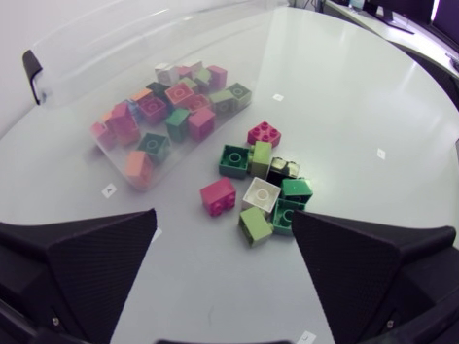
> Would a 60 mm slot accommodate the red brick widthwise? True or false?
true
> The red brick is how far from the camera? Answer in millimetres.
approximately 214 mm
